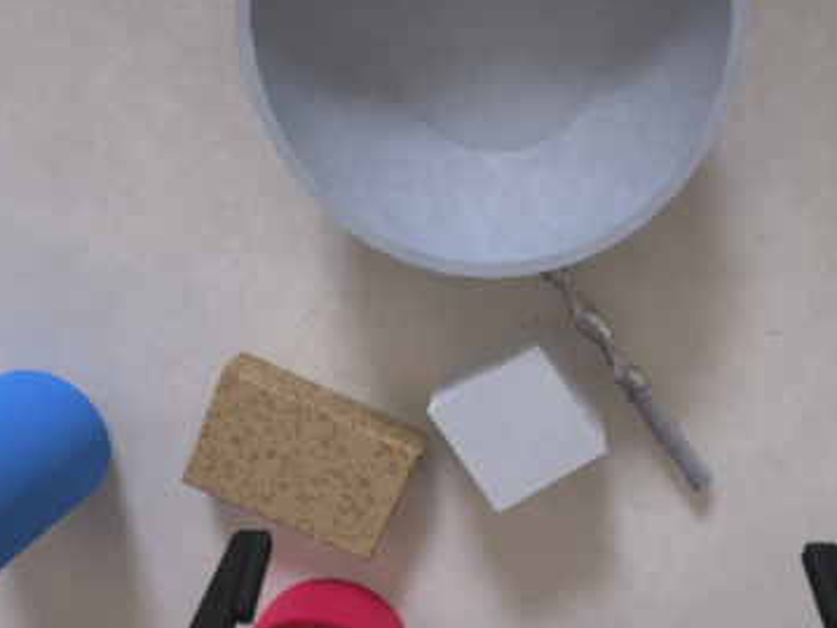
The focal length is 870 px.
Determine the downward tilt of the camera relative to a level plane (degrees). 75°
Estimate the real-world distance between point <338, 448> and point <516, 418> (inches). 1.9 inches
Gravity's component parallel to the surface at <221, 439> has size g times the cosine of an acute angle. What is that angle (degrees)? 90°
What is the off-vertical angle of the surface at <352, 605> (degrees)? 3°
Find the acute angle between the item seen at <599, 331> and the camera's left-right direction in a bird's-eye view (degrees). 53°
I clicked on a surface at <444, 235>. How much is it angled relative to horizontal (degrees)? 73°
